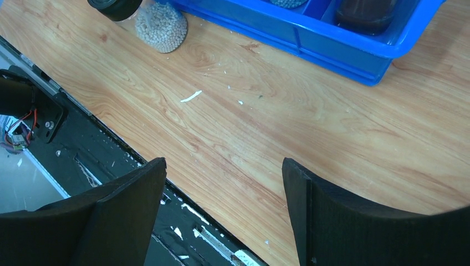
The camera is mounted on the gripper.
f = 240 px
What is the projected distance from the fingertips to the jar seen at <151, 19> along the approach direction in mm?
Looks like 205 millimeters.
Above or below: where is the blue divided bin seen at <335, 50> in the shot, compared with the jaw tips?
The blue divided bin seen at <335, 50> appears above the jaw tips in the shot.
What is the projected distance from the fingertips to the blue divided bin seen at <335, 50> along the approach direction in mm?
Looks like 110 millimeters.
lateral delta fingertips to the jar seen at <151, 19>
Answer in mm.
Something like 93 millimeters to the left.
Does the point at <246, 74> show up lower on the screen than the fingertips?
No.
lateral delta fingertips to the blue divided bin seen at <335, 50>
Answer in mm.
Probably 97 millimeters to the right.
